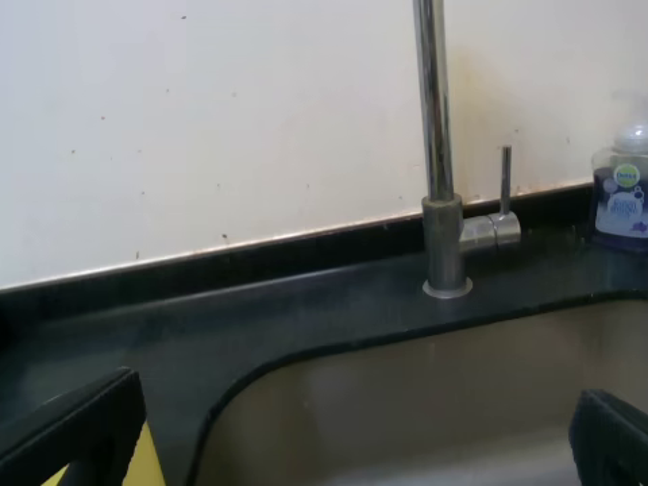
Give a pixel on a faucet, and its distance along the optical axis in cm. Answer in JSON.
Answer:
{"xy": [434, 135], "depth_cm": 39.3}

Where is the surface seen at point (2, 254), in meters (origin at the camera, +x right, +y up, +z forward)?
(-0.369, -0.013, 0.534)

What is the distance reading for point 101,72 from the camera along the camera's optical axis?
1.515ft

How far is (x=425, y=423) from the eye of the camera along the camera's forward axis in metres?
0.421

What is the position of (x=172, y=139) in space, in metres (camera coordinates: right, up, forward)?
(-0.162, 0.111, 0.488)

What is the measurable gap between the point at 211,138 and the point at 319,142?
116 mm

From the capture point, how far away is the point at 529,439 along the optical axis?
0.406 metres

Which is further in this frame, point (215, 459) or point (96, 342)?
point (96, 342)

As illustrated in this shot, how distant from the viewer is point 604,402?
84 millimetres

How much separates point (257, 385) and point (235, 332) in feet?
0.270

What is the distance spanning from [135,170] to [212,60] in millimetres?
147

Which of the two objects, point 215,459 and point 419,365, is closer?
point 215,459

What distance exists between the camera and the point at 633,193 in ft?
1.447

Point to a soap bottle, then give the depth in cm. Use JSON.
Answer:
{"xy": [632, 191], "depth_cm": 44.0}

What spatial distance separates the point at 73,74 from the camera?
1.518 feet

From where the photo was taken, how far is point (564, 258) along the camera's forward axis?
45.4 cm

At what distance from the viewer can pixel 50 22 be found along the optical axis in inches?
17.51

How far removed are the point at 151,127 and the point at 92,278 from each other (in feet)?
0.631

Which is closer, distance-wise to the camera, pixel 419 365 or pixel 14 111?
pixel 419 365
